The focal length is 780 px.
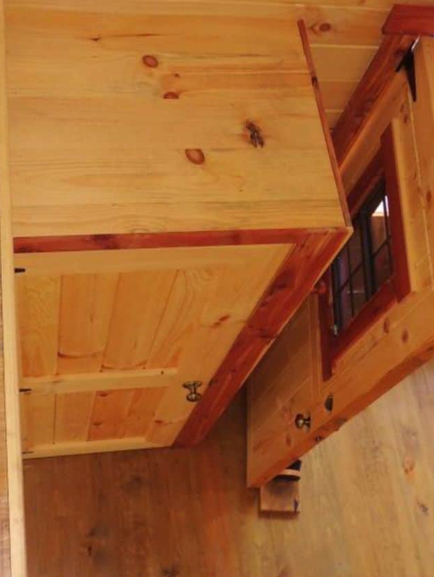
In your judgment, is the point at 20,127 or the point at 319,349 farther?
the point at 319,349

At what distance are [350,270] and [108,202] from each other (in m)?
1.08

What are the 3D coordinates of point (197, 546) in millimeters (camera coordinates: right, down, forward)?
(-70, 922, 2785)

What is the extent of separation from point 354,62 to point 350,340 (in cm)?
73

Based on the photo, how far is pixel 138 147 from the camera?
1613mm

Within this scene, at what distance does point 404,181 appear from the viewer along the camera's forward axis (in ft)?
6.22

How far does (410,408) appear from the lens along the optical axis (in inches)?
131

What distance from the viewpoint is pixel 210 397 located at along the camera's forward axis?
243 cm

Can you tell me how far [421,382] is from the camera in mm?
3393

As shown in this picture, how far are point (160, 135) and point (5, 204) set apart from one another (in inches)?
18.8

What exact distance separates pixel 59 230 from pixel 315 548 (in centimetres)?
190

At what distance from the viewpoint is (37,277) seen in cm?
167

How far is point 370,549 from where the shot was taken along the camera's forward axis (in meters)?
2.97

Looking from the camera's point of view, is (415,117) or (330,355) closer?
(415,117)

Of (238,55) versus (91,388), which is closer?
(238,55)

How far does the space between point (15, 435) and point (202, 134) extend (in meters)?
0.81

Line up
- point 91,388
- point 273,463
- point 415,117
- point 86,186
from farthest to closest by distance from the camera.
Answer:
point 273,463 > point 91,388 > point 415,117 > point 86,186

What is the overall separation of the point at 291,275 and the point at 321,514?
1.52 metres

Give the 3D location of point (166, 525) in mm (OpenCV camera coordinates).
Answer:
(-181, 852, 2798)

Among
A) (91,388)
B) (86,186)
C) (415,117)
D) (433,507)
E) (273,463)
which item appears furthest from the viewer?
(433,507)

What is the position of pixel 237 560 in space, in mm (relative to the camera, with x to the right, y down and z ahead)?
(73, 977, 2802)

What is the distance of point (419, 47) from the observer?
1867 millimetres

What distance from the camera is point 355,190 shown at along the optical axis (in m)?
2.33
